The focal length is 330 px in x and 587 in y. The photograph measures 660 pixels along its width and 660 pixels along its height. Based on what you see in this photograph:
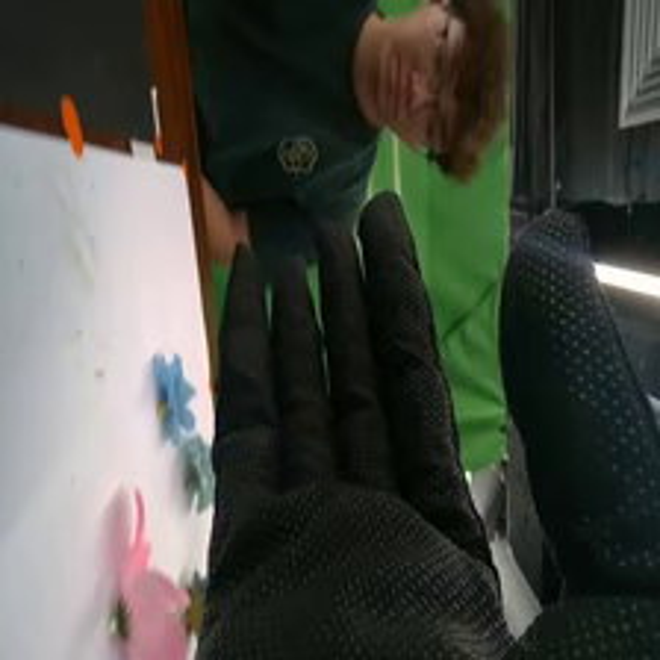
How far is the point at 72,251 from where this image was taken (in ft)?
0.655

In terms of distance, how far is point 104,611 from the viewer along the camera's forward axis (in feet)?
0.665

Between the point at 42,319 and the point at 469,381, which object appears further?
the point at 469,381

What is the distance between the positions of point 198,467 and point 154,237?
13.1cm

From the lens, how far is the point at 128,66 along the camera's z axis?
28.0 cm

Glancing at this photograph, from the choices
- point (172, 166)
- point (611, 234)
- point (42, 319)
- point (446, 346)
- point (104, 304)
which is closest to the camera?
point (42, 319)

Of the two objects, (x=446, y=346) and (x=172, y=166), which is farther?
(x=446, y=346)

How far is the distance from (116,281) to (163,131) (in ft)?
0.453

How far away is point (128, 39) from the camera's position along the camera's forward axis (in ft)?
0.928

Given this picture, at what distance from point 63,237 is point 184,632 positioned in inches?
6.18

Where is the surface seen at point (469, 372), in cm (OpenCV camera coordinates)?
(61.9, 11.5, 150.7)

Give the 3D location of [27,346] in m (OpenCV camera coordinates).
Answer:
(-0.153, 0.005, 0.165)

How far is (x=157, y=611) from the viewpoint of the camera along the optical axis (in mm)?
210

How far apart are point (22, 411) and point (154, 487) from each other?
0.124 metres

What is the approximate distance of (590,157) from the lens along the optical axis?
210.3 cm

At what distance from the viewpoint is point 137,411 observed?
0.256m

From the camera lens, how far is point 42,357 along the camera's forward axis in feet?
0.570

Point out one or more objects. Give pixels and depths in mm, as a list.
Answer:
- blue flower (175, 399): 289 mm
- pink flower (151, 605): 209 mm
